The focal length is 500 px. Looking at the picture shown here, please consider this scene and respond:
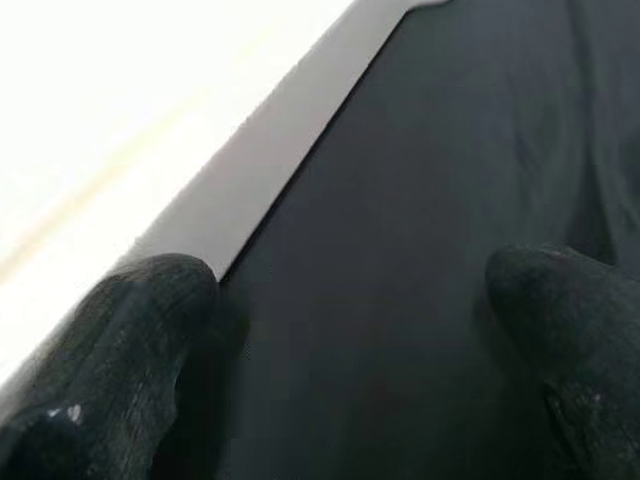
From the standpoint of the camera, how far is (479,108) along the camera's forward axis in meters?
0.172

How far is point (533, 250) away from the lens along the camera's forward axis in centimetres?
9.1

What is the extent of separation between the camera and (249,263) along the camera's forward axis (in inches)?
5.06

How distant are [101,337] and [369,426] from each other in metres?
0.062

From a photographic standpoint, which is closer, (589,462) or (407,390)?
(589,462)

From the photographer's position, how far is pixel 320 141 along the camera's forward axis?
0.155 metres

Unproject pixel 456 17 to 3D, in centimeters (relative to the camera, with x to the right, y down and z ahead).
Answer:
(5.8, -9.5, 20.8)

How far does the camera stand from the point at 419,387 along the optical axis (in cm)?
10.8

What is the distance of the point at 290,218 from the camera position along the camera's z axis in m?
0.136

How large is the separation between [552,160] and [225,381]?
117mm

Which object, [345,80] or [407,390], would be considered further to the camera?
[345,80]

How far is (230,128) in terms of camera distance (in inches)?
4.23

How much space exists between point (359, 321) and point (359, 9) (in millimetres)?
102

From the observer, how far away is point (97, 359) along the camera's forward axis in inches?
2.46

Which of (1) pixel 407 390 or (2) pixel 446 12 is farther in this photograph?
(2) pixel 446 12

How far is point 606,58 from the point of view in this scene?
0.188m

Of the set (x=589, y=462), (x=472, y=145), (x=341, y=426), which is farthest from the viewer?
(x=472, y=145)

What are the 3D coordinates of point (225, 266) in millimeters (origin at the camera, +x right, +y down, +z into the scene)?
(-24, 7, 124)

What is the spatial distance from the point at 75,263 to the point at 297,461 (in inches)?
2.27

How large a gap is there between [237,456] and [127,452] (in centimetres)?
3.9

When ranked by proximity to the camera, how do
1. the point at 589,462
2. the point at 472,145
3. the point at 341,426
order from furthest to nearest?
the point at 472,145
the point at 341,426
the point at 589,462

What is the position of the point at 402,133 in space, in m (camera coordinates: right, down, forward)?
(0.027, -0.035, 0.160)
